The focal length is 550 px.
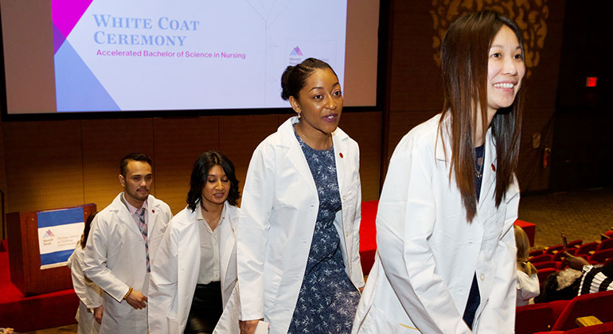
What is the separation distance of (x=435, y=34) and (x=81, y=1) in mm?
5086

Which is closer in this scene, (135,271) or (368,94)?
(135,271)

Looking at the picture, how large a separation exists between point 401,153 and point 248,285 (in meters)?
1.04

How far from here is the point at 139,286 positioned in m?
3.52

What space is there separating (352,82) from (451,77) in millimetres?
6429

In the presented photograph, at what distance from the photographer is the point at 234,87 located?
7.03m

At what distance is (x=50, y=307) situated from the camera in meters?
4.36

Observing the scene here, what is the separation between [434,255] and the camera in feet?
5.22

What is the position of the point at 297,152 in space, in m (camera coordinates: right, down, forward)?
(-0.04, -0.06, 2.39)

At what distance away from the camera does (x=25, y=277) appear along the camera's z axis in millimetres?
4223

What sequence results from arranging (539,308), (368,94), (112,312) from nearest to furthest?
(539,308), (112,312), (368,94)

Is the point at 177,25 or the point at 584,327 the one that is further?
the point at 177,25

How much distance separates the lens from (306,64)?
2.50m

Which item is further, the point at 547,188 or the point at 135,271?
the point at 547,188

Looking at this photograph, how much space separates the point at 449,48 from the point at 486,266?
0.68m

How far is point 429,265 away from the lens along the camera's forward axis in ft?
4.96

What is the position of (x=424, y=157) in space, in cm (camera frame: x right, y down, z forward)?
(33, -3, 154)

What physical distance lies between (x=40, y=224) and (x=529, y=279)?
3.45 m

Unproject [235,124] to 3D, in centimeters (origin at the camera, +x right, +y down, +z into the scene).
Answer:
(-95, -57, 728)

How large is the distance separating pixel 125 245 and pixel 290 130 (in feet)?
5.30

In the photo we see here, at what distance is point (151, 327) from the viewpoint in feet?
9.61

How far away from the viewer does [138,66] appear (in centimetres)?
639

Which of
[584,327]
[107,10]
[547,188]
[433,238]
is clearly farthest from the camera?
[547,188]
